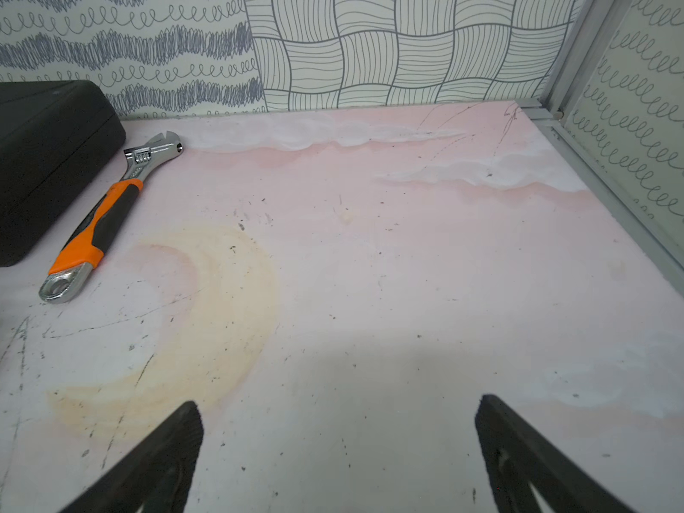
### Suppose you drive the end effector forward by 260 mm. Would you still come up short of the black case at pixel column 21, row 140? (yes/no)
No.

### side-to-side offset of the black case from fingertips
(Unit: millimetres) Roughly is fine.
Left by 254 mm.

### Vertically, in the gripper's view, how far is the black case from the jaws' center line, in millimetres? Roughly is fine.
Up by 59 mm.

